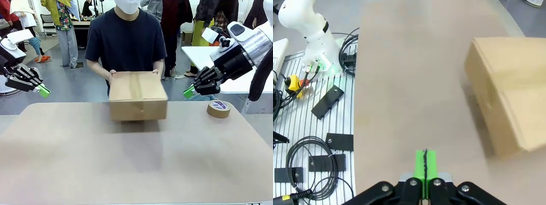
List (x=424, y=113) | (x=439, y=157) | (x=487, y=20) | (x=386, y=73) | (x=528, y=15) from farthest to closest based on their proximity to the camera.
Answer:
(x=528, y=15)
(x=487, y=20)
(x=386, y=73)
(x=424, y=113)
(x=439, y=157)

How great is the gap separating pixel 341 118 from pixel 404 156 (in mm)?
346

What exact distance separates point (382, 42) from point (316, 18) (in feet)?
0.900

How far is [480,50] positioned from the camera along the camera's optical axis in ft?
1.261

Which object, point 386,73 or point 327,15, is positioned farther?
point 327,15

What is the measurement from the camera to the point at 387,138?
1.536 feet

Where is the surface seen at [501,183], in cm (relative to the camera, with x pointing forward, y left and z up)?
(38.9, -23.0, -20.2)

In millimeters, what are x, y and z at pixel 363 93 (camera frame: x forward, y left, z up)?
(537, 138, 26)

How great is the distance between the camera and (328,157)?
57.5cm

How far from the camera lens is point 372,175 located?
426 millimetres

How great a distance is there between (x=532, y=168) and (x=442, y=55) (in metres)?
0.445

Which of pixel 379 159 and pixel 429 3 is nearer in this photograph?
pixel 379 159

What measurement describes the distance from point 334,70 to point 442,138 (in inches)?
22.59

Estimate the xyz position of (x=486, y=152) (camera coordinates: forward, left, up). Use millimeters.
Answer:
(430, -197, -127)

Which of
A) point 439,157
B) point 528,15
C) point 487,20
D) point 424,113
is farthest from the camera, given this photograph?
point 528,15

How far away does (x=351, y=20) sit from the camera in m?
2.123

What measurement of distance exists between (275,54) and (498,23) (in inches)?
44.65

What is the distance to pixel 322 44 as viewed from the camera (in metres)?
0.677

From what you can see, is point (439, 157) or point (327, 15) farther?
point (327, 15)

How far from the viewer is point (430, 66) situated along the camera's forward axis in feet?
1.858

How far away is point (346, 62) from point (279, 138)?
42.8cm

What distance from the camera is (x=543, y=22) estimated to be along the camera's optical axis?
197.4 cm

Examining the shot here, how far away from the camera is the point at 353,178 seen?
1.840 feet
